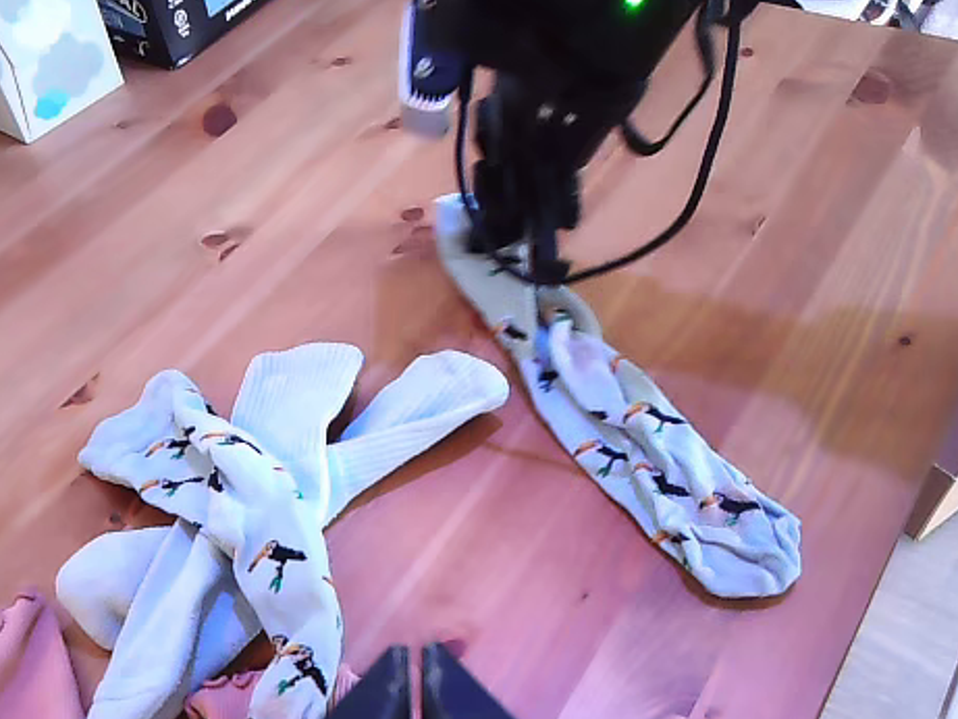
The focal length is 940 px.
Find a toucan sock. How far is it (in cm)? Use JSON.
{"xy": [695, 506], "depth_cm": 41.6}
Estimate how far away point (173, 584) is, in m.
0.401
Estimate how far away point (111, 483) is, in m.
0.493
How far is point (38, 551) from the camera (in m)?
0.471
